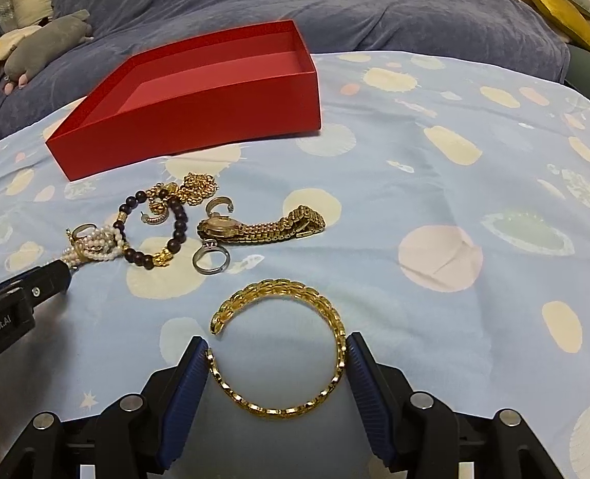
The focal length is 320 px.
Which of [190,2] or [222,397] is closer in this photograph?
[222,397]

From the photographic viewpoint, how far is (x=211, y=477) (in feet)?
0.31

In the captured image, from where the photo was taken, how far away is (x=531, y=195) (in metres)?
0.18

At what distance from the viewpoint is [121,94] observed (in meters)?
0.34

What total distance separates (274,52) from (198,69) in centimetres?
10.8

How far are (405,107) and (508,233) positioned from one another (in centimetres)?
15.2

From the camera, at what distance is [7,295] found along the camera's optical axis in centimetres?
8.9

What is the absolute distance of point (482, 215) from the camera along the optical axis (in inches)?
6.85

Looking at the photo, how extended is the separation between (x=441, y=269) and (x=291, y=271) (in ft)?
0.26

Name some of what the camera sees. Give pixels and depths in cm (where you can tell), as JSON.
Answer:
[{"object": "gold watch", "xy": [264, 228], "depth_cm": 17.8}, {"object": "gold bangle", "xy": [281, 336]}, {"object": "red open box", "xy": [190, 105], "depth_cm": 21.0}, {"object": "pearl bracelet", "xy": [94, 245]}, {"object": "silver ring", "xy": [211, 262]}, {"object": "dark bead bracelet", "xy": [172, 233]}]

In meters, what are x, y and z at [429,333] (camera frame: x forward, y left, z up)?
(0.130, -0.062, -0.042)

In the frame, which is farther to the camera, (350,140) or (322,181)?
(350,140)

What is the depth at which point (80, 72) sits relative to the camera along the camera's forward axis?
2.370ft

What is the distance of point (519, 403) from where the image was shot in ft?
0.33

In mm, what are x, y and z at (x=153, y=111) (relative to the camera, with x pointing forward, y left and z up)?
(209, 105, 99)

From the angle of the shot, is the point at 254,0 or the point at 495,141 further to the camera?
the point at 254,0

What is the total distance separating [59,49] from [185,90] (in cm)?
109.6

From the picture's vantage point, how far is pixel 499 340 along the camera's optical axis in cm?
12.3
